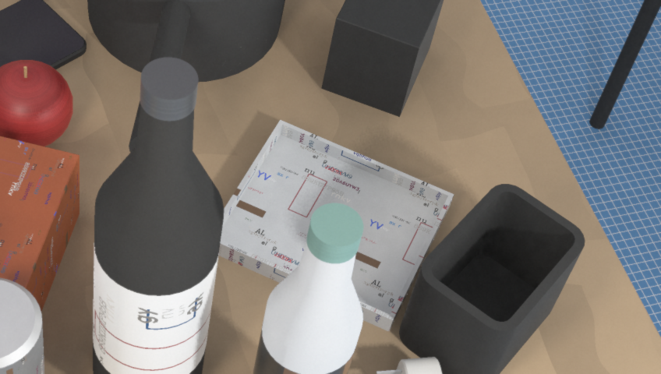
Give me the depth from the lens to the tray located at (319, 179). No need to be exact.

about 106 cm

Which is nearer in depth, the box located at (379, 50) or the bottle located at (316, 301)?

the bottle

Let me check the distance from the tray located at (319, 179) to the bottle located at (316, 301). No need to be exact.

about 29 cm

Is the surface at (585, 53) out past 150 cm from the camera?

yes

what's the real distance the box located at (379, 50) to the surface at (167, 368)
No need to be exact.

about 33 cm

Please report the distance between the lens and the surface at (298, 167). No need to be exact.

about 107 cm

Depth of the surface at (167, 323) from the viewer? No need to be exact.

about 83 cm

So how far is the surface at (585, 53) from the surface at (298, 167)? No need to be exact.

about 154 cm

